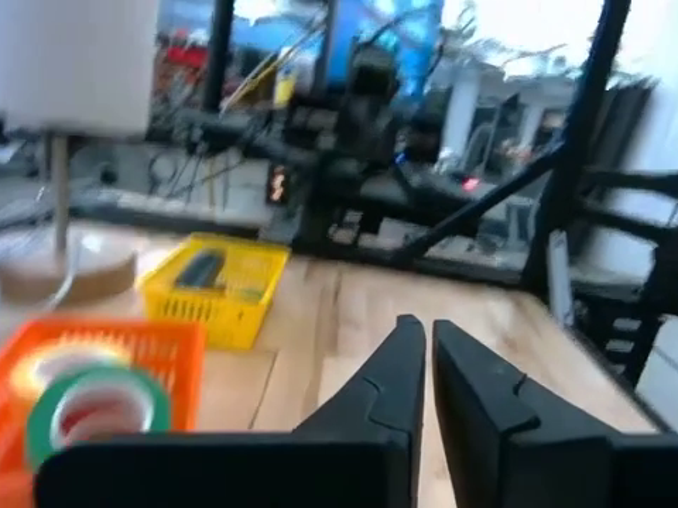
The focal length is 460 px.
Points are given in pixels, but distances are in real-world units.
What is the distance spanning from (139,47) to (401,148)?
286 millimetres

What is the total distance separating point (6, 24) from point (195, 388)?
12.81 inches

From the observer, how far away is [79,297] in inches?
18.63

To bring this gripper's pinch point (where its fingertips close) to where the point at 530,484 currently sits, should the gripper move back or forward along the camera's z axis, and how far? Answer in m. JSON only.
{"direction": "back", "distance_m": 0.058}

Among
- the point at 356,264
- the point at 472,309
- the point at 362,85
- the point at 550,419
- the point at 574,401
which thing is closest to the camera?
the point at 550,419

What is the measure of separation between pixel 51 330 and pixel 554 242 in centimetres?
69.2

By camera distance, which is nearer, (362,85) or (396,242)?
(362,85)

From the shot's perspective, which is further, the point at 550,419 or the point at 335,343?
the point at 335,343

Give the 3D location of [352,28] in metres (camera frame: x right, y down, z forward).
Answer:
(0.023, -0.363, 0.739)

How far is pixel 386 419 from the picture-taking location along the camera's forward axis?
61mm

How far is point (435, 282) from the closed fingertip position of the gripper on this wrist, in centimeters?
65.3

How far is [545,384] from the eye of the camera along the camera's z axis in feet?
1.58

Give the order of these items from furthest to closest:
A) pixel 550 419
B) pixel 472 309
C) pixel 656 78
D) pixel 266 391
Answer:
pixel 656 78
pixel 472 309
pixel 266 391
pixel 550 419

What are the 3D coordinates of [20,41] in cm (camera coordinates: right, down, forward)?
(-25.1, -16.9, 39.0)

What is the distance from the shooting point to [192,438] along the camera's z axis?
0.122 feet

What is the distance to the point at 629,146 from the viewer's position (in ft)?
10.03

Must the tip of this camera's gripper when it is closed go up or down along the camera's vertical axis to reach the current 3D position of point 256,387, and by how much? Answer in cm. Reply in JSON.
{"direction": "down", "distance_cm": 9.2}

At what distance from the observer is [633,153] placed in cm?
302.6

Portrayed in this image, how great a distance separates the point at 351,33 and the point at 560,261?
506 millimetres

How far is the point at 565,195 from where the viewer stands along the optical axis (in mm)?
703

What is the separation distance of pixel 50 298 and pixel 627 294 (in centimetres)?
85.2

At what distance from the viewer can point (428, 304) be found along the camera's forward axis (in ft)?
2.12

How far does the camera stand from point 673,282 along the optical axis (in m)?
0.72

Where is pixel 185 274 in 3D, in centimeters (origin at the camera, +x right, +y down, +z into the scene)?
(-15.2, 2.1, 47.4)

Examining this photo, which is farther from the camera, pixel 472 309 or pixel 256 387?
pixel 472 309

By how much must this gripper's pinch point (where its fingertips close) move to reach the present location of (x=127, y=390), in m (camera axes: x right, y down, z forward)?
(-0.145, 0.060, 0.172)

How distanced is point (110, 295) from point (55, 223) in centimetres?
9.6
